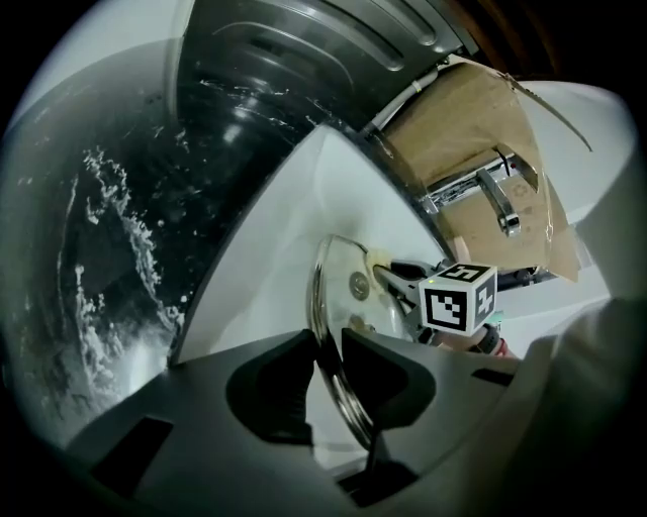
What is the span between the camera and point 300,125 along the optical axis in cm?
8.8

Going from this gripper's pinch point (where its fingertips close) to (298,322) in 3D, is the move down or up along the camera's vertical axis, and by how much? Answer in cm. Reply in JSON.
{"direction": "down", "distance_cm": 2.7}

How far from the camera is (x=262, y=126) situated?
68 mm

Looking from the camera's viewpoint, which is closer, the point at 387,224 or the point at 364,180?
the point at 364,180

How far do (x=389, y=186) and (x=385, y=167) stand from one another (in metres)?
0.032

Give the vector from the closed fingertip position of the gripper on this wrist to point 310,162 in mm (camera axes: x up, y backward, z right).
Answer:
(167, -56, -23)

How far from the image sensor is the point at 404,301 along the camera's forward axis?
0.224 meters

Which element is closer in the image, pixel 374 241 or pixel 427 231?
pixel 427 231

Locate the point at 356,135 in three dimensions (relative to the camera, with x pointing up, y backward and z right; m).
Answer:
(0.137, -0.144, 0.037)

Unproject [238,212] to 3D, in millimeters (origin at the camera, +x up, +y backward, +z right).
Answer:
(16, -51, -32)

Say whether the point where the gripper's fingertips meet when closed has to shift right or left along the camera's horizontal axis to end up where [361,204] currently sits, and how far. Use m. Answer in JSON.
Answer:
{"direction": "right", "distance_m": 0.051}

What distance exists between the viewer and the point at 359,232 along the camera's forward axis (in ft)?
0.902

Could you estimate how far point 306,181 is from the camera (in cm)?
18.0

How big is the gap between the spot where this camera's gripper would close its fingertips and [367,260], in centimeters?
22.1

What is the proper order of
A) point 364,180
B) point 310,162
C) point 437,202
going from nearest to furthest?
point 310,162 → point 364,180 → point 437,202

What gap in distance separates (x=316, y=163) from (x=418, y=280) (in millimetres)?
229

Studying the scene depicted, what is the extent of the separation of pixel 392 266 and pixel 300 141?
265 mm

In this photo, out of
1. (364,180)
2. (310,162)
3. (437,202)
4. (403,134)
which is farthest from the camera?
(403,134)

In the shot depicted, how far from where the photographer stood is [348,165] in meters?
0.182

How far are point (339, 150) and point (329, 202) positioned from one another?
8.0cm

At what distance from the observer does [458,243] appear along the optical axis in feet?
0.989

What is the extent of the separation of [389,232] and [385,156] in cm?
13.3

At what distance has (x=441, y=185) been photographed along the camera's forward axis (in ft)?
0.716

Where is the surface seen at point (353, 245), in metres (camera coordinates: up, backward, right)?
(0.021, -0.300, 0.059)

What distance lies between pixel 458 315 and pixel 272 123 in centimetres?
23.3

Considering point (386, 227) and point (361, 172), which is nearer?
point (361, 172)

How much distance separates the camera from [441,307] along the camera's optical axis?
144 millimetres
